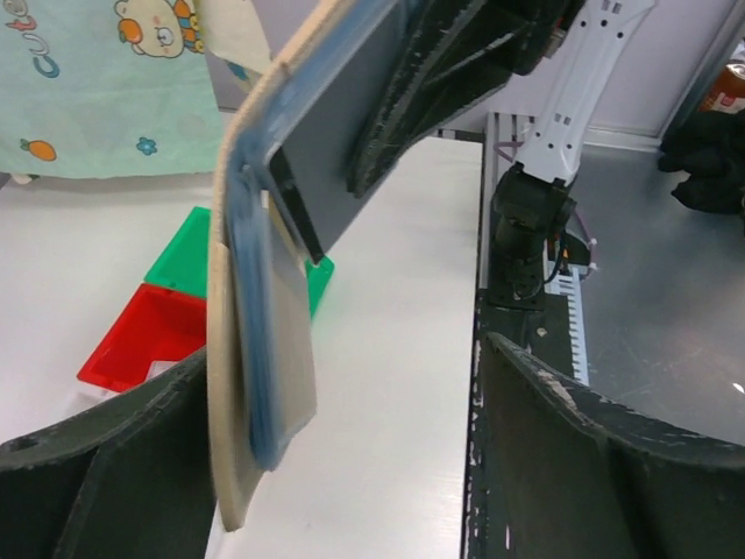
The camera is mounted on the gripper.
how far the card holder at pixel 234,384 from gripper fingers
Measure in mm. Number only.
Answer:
52
